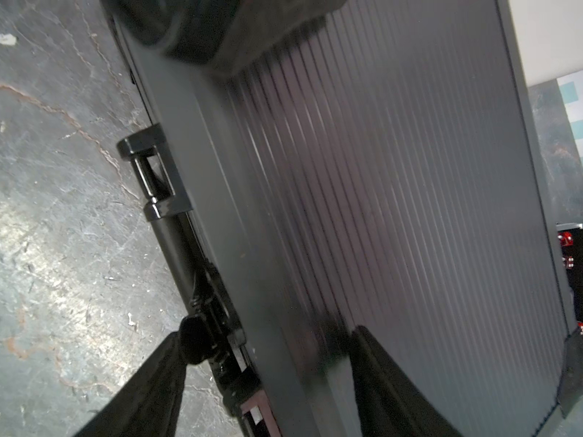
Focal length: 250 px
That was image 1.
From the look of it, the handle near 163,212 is 9.8 cm from the camera.
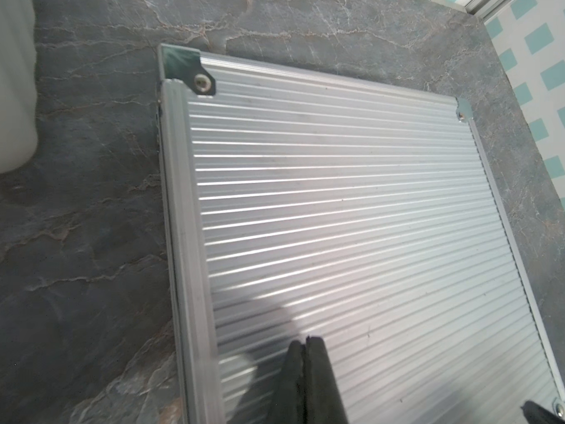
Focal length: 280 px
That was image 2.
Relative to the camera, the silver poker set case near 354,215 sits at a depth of 12.8 cm.
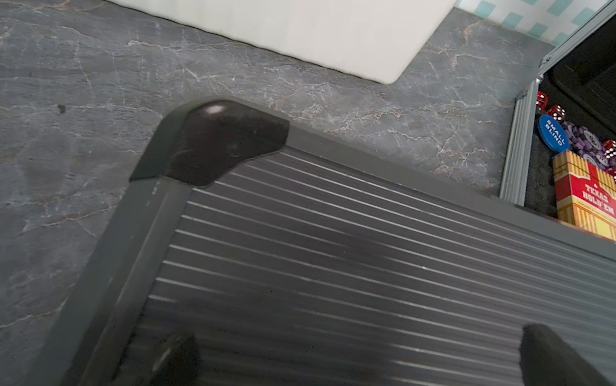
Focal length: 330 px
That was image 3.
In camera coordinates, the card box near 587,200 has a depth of 28.7 cm.
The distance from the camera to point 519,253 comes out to 16.1 cm.
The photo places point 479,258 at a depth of 15.3 cm.
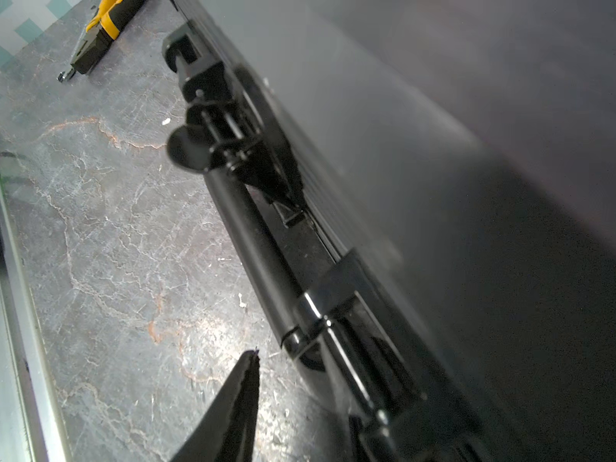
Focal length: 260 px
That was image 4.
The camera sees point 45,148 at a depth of 24.4 cm.
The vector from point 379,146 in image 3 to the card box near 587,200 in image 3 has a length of 21.1 cm.
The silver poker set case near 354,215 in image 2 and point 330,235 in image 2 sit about 1.8 cm from each other.
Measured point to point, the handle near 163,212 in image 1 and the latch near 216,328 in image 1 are 4.9 cm apart.
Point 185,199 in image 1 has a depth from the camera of 9.5 cm.
